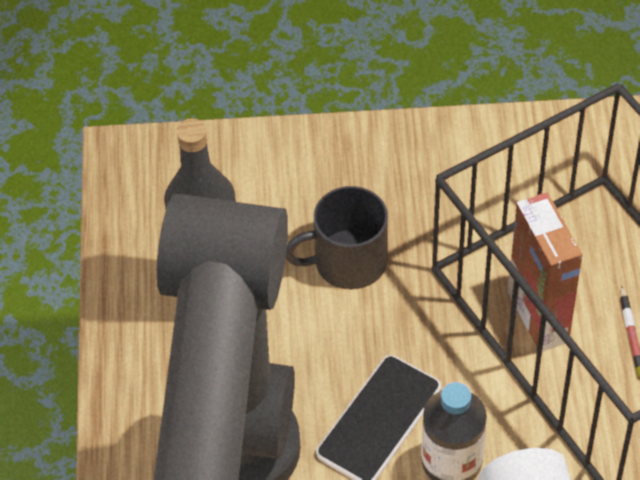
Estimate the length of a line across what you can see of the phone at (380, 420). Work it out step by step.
Actual span: about 7.3 cm
Endpoints: (352, 400), (404, 438)
Span in the image = sqrt((404 - 352)^2 + (438 - 400)^2) = 64 px
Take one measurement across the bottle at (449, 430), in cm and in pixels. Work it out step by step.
Actual span: about 6.5 cm
Endpoints: (422, 430), (485, 432)
Span in the image = sqrt((485 - 422)^2 + (432 - 430)^2) = 63 px
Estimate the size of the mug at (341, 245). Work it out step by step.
Actual span: about 11.3 cm
Endpoints: (324, 279), (370, 191)
Span in the image = sqrt((370 - 324)^2 + (279 - 191)^2) = 99 px
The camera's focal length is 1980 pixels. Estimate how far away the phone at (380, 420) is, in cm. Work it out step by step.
Distance = focal length * actual span / span in the image = 1980 * 7.3 / 64 = 225.8 cm
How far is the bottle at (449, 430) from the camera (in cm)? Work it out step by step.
Distance = focal length * actual span / span in the image = 1980 * 6.5 / 63 = 204.3 cm
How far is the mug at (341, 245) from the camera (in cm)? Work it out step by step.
Distance = focal length * actual span / span in the image = 1980 * 11.3 / 99 = 226.0 cm
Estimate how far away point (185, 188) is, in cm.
205.6
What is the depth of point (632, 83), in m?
3.51
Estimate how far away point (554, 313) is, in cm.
213.7
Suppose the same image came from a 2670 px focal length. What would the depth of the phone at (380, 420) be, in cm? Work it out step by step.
Distance = focal length * actual span / span in the image = 2670 * 7.3 / 64 = 304.5 cm
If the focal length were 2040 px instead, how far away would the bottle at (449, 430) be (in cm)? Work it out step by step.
Distance = focal length * actual span / span in the image = 2040 * 6.5 / 63 = 210.5 cm
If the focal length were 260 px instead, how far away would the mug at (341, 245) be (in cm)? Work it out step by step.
Distance = focal length * actual span / span in the image = 260 * 11.3 / 99 = 29.7 cm
